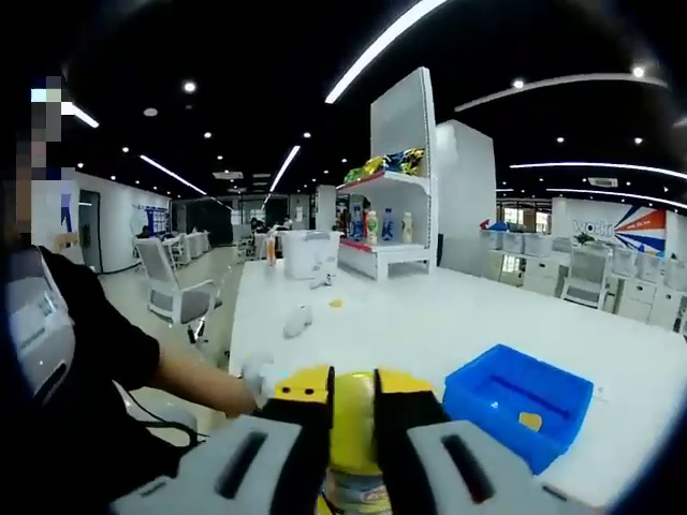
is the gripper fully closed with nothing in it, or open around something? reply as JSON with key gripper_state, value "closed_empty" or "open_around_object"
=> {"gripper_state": "open_around_object"}
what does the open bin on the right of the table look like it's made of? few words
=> Plastic, by the look
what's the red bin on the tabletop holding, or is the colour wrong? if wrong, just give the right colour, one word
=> Blue
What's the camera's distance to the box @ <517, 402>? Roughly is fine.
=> It's 0.26 m away.
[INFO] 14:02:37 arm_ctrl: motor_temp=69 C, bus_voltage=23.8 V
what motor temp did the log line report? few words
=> 69 C
